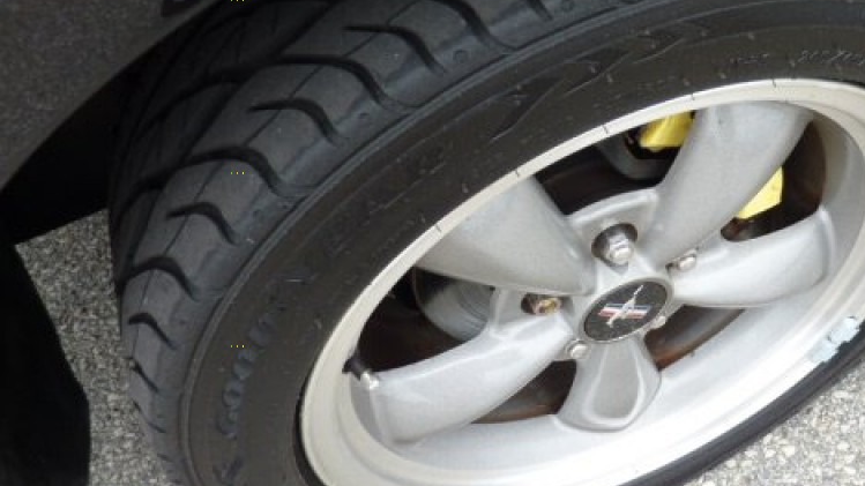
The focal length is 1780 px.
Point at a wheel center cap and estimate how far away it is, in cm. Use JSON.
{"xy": [625, 311], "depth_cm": 126.1}
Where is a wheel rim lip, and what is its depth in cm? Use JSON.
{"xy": [669, 428], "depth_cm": 139.9}
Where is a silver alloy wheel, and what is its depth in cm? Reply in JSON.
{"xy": [618, 376], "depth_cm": 133.9}
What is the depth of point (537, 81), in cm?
100.5
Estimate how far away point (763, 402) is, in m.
1.405
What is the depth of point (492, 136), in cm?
102.1
